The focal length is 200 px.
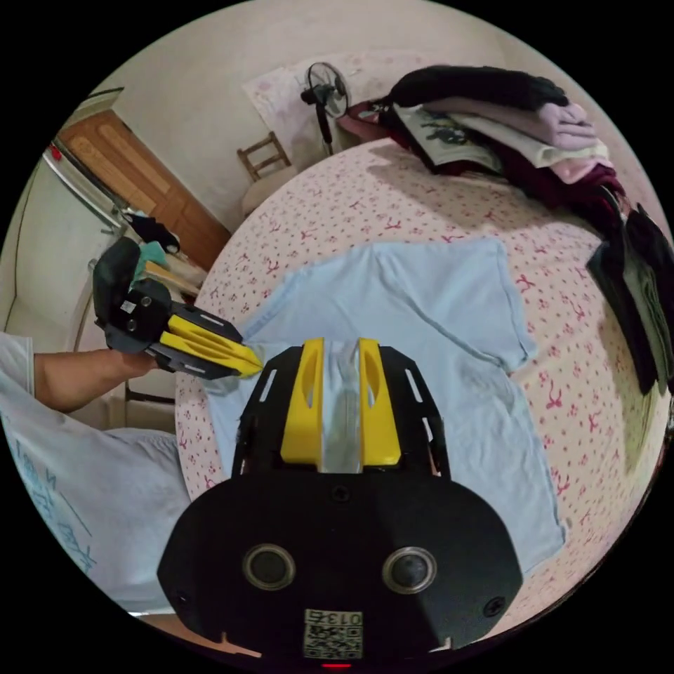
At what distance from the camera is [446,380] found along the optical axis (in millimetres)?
161

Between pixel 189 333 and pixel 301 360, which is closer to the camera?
pixel 301 360

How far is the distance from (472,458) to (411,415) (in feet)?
0.425

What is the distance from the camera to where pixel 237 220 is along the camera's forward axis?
1362 mm

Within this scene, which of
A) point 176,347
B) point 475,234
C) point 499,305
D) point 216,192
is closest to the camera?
point 176,347

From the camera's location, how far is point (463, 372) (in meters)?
0.158

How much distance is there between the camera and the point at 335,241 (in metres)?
0.258

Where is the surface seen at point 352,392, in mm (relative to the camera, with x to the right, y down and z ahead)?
(13, 48, 183)

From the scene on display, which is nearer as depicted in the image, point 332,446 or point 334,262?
point 332,446

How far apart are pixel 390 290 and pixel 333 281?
70 millimetres

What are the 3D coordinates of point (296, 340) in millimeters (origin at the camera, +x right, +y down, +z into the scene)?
(-48, -2, 221)

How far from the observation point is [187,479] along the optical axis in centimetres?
20.5

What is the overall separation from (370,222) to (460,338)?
204 millimetres

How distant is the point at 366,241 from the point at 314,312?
120 millimetres

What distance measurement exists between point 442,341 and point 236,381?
0.241 metres

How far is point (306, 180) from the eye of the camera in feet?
1.205

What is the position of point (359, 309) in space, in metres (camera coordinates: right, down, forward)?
(0.023, -0.035, 0.211)

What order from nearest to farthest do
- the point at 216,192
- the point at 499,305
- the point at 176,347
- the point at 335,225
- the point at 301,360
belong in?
the point at 301,360
the point at 176,347
the point at 499,305
the point at 335,225
the point at 216,192

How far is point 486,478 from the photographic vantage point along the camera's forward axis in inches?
4.69

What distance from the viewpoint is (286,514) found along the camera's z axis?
0.127 feet

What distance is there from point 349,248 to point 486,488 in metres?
0.310

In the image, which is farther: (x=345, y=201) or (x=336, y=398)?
(x=345, y=201)

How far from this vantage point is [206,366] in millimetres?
159
